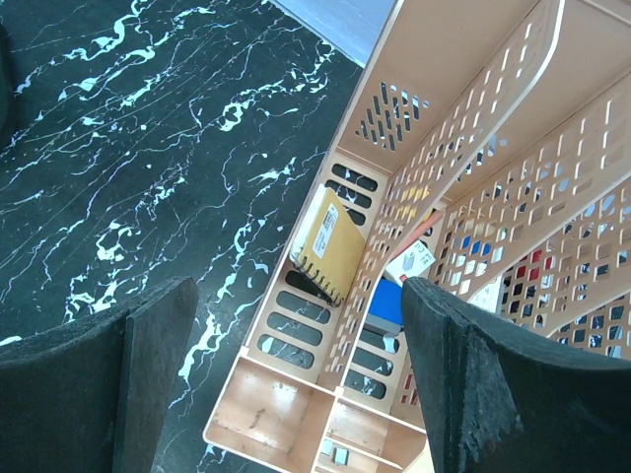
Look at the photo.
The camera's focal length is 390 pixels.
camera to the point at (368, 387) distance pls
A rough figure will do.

39 cm.

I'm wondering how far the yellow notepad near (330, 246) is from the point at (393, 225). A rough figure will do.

6 cm.

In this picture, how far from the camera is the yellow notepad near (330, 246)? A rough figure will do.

36 cm.

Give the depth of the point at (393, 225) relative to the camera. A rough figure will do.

36 cm.

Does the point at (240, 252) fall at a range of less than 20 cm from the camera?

Nope.

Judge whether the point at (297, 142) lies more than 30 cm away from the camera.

Yep.

